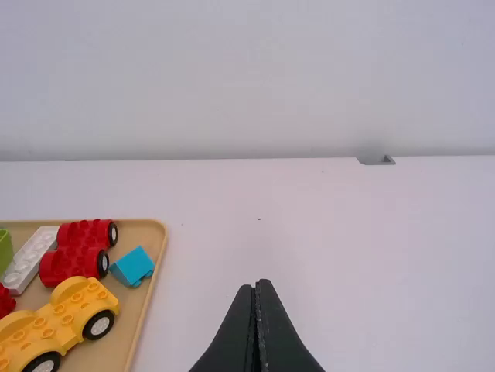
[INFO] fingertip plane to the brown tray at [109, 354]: 10.1 cm
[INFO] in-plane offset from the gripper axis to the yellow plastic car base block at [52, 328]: 16.9 cm to the left / 14.2 cm down
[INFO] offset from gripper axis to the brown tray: 12.7 cm to the left / 17.2 cm down
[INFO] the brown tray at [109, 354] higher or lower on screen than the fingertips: lower
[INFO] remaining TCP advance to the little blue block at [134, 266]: 17.8 cm
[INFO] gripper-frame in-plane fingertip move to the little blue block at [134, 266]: 12.6 cm to the left / 14.0 cm down
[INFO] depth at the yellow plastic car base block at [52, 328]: 25.0 cm
